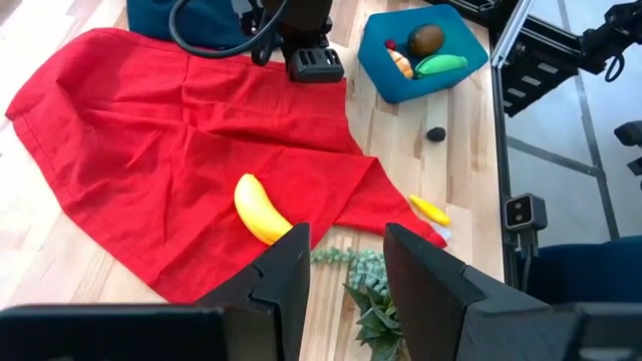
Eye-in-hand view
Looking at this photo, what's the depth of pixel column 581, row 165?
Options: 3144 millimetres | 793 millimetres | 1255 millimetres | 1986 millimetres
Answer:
1986 millimetres
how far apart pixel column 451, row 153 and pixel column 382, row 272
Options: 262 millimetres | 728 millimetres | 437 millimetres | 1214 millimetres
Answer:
262 millimetres
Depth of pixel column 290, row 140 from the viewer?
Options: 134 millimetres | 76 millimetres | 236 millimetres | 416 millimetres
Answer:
416 millimetres
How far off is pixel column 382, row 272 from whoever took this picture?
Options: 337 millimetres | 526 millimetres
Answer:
337 millimetres
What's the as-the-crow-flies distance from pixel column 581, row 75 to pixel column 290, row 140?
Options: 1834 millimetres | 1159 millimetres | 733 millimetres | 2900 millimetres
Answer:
2900 millimetres
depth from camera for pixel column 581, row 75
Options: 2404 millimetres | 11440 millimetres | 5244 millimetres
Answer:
2404 millimetres
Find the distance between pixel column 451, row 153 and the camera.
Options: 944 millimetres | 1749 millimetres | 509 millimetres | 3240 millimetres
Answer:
509 millimetres
